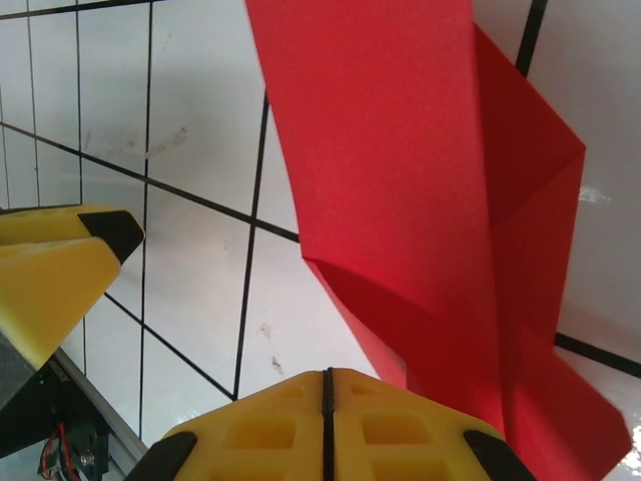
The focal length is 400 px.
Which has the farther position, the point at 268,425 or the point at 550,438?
the point at 550,438

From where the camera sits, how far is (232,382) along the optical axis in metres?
0.214

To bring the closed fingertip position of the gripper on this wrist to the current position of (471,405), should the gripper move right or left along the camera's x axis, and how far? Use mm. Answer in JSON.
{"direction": "right", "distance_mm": 44}

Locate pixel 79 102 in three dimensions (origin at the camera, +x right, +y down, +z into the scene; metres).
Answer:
(-0.178, -0.105, 0.290)

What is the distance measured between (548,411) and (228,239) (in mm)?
150

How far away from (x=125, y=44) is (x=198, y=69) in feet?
0.256

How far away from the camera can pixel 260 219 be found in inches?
7.20

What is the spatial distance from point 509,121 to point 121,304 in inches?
10.99

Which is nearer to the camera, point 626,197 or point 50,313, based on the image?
point 626,197

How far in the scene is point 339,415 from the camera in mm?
68

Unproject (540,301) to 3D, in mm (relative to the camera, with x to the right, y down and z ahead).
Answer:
(61, 16, 109)

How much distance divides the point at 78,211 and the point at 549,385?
0.623 feet

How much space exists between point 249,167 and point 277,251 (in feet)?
0.134

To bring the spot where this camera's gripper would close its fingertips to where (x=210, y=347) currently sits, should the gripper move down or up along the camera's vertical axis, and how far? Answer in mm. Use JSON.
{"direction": "down", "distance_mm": 23}

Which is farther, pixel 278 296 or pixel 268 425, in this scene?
pixel 278 296

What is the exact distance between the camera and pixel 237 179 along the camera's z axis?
0.189 meters

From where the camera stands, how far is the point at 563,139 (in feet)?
0.338

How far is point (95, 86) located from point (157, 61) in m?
0.083

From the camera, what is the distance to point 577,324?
0.108 metres

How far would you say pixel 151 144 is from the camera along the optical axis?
0.234m

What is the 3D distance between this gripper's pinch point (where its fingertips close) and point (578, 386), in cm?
6.8

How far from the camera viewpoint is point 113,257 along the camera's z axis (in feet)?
0.467

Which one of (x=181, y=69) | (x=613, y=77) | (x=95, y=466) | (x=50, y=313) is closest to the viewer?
(x=613, y=77)

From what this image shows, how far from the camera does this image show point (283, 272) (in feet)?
0.584

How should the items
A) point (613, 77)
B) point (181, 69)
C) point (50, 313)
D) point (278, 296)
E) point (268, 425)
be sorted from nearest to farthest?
1. point (268, 425)
2. point (613, 77)
3. point (50, 313)
4. point (278, 296)
5. point (181, 69)

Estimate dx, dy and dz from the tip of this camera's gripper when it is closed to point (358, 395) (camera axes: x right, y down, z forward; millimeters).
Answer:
(5, -6, -18)

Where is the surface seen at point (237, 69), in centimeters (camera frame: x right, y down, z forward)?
(-3.7, -8.0, 17.9)
